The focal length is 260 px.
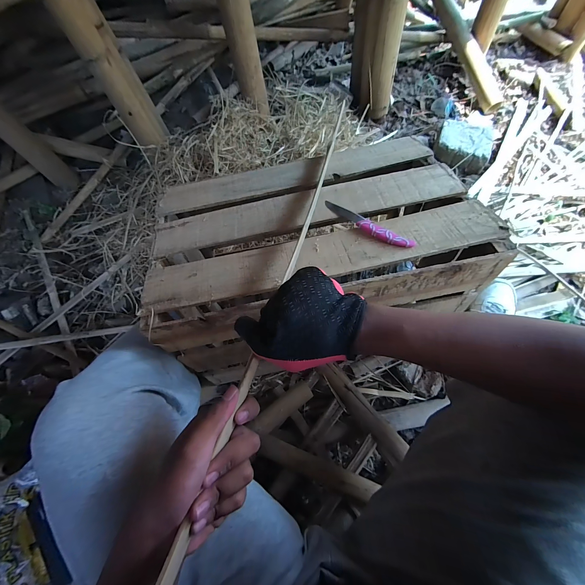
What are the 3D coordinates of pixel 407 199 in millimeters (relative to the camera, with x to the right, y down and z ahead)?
(210, -169, 473)

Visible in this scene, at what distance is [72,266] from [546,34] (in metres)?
2.294

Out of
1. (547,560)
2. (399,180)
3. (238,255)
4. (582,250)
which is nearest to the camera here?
(547,560)

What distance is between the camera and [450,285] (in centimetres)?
44.6

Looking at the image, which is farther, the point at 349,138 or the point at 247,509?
the point at 349,138

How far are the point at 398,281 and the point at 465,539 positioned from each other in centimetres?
30.7

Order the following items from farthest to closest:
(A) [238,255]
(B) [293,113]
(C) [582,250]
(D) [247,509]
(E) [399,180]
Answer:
(B) [293,113] → (C) [582,250] → (E) [399,180] → (A) [238,255] → (D) [247,509]

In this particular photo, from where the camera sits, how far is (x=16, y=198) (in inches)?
43.76

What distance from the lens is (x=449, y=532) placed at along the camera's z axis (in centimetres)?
28.0

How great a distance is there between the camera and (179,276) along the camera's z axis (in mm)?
442

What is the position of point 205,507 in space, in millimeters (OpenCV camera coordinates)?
(-71, 177, 213)

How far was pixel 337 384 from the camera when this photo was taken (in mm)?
648

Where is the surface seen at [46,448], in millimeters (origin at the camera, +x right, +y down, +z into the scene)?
(-249, 157, 263)

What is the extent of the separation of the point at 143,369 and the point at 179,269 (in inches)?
6.66

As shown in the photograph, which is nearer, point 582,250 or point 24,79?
point 582,250

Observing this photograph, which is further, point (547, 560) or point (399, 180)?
point (399, 180)

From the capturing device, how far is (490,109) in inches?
45.09

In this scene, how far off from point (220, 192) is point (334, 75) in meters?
1.257

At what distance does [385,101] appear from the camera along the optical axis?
111.6cm

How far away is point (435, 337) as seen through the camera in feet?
0.747

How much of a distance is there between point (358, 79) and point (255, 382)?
4.384 ft

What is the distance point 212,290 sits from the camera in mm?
416

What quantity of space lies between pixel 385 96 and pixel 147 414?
4.521 feet
